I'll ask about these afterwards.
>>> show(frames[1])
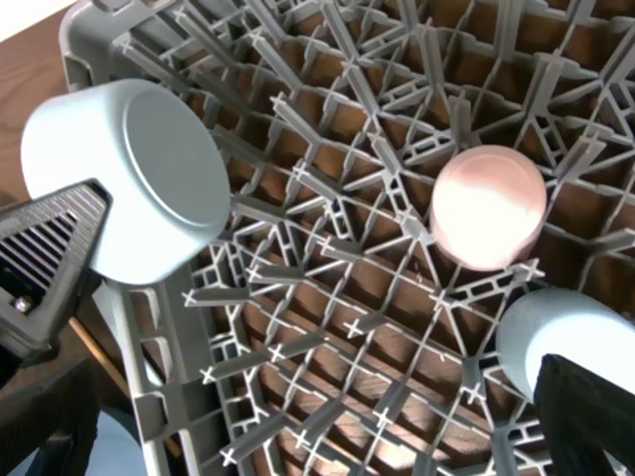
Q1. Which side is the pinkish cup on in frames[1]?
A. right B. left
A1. A.

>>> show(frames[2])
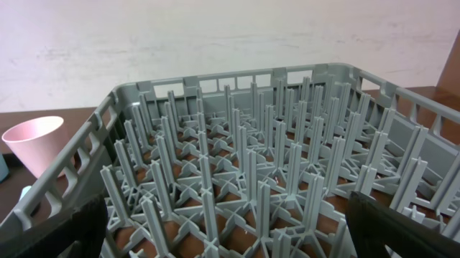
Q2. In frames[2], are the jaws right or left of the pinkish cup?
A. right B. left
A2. A.

